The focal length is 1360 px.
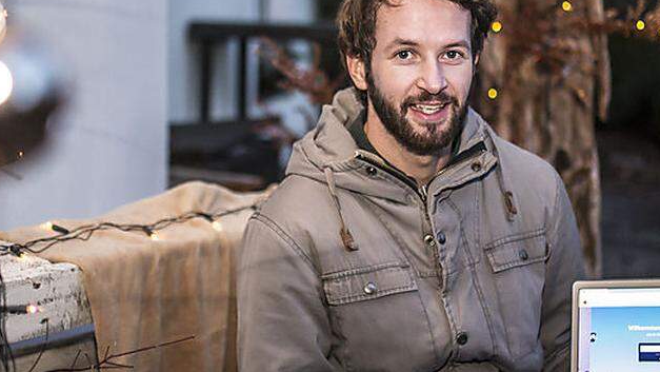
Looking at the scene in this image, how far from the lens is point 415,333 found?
258 centimetres

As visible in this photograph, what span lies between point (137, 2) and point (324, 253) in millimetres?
1515

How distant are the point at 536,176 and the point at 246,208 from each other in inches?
33.5

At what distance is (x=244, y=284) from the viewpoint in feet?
8.34

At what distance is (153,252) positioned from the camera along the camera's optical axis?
2893 millimetres

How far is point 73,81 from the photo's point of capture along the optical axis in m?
3.63

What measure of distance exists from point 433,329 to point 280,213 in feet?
1.20

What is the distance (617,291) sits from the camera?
2617 millimetres

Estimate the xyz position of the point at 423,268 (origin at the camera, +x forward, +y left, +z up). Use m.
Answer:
(2.63, -0.18, -0.16)

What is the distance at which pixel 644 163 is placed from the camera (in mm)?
11049

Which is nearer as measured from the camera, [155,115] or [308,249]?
[308,249]

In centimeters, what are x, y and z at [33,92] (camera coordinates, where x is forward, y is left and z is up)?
(350, 77, 24)

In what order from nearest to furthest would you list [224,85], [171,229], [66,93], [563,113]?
1. [171,229]
2. [66,93]
3. [563,113]
4. [224,85]

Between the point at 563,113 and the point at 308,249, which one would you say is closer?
the point at 308,249

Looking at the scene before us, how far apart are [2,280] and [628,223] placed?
6984mm

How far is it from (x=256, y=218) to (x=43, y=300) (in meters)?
0.44

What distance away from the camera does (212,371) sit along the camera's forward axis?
2.99 m

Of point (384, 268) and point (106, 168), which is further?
point (106, 168)

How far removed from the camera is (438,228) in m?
2.64

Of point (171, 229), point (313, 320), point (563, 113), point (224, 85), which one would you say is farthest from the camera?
point (224, 85)

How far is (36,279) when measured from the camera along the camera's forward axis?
2.58m

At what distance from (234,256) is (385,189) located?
0.60 m

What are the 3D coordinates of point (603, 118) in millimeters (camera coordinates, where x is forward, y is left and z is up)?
(4302, -858, 211)
